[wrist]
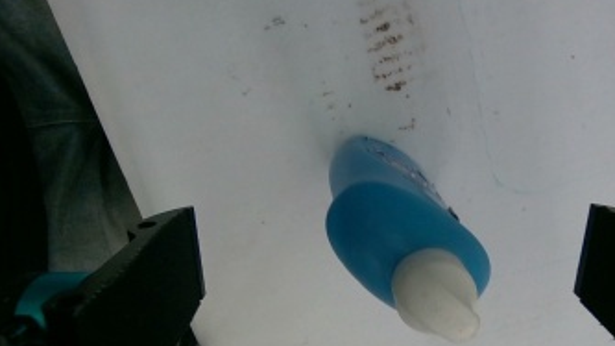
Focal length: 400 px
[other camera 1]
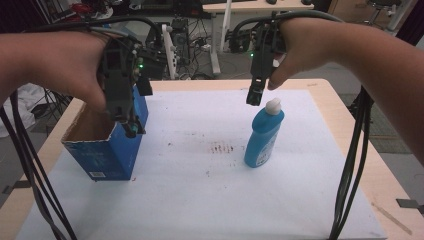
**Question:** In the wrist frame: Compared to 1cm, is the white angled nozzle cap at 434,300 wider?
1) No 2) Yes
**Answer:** 2

